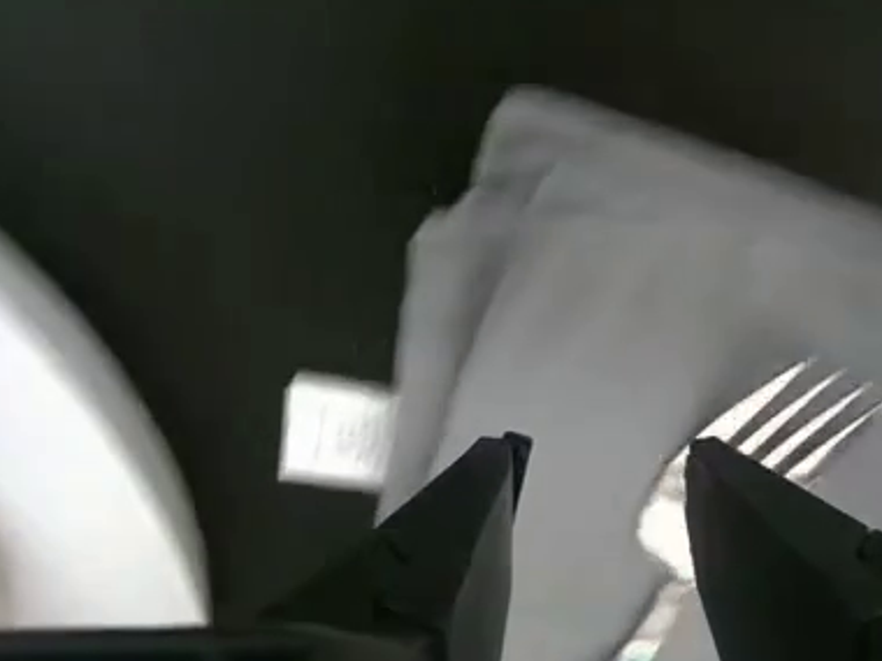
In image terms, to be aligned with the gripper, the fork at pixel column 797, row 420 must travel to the left.
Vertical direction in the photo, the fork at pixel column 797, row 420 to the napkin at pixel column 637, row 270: up.
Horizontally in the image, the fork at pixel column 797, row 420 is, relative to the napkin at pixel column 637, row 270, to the right.
